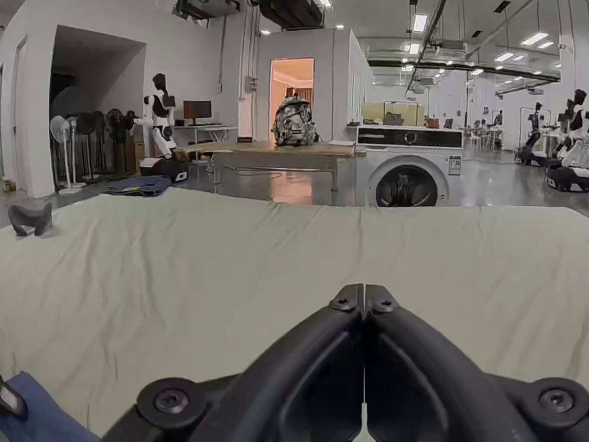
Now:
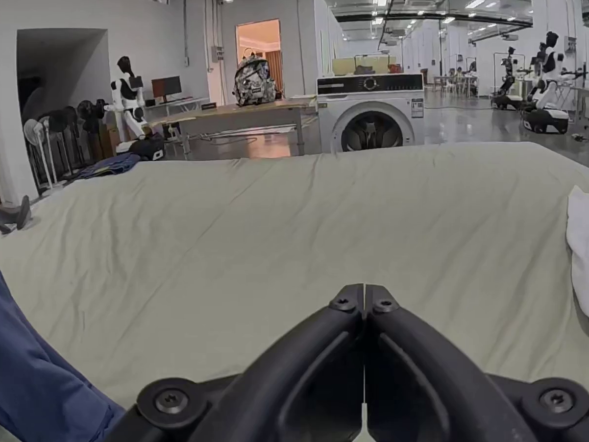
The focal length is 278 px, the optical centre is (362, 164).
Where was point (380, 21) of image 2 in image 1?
[409, 68]
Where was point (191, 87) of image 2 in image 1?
[221, 114]
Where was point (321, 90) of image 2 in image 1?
[361, 139]
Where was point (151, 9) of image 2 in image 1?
[191, 31]
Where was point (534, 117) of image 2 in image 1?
[559, 175]
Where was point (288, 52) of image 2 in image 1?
[319, 91]
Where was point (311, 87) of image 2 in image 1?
[341, 131]
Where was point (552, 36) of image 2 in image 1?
[580, 93]
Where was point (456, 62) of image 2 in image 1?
[482, 114]
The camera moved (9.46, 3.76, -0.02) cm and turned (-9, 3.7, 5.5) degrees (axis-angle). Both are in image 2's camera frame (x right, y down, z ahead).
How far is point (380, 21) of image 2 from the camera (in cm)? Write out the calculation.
Same point in image 1: (409, 68)
Lens distortion: too large to triangulate
Depth by eye ≈ 715.8 cm
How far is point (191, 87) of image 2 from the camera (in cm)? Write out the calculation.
Same point in image 1: (221, 114)
Lens distortion: too large to triangulate
Depth by eye ≈ 538.6 cm
